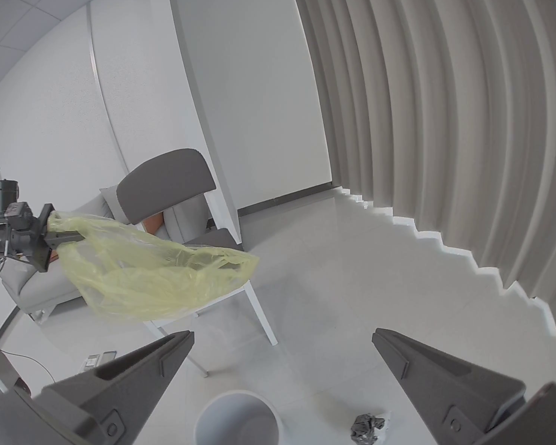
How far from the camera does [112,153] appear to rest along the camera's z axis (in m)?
1.519

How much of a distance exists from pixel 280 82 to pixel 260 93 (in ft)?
0.752

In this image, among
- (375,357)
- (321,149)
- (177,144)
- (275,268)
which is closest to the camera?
(375,357)

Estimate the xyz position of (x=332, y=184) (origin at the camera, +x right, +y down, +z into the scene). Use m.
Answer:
(0.631, -0.443, 2.194)

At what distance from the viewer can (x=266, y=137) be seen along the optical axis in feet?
6.178

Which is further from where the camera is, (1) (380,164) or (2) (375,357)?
(1) (380,164)

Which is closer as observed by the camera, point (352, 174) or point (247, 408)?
point (247, 408)

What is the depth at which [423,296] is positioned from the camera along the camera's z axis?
72.8 centimetres

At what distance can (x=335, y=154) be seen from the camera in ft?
6.461

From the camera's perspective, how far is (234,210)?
5.822ft

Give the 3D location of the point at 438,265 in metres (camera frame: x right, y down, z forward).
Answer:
(0.874, 0.218, 0.856)

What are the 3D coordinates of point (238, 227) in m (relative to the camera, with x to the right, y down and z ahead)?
(-0.316, 0.039, 1.543)

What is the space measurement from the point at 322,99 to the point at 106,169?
7.458 ft

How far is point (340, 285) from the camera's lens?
947mm

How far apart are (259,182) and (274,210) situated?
1.083ft

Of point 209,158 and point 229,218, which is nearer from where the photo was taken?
point 209,158

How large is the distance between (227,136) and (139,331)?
1.769 meters

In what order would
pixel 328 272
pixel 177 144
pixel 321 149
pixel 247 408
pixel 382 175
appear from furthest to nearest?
pixel 321 149 → pixel 177 144 → pixel 382 175 → pixel 328 272 → pixel 247 408

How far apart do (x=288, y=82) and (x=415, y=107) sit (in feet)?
4.212

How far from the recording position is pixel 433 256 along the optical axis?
0.921 meters

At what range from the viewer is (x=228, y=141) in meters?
1.825

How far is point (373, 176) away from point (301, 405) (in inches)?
59.26

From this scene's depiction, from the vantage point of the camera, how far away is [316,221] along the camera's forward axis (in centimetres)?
163.4
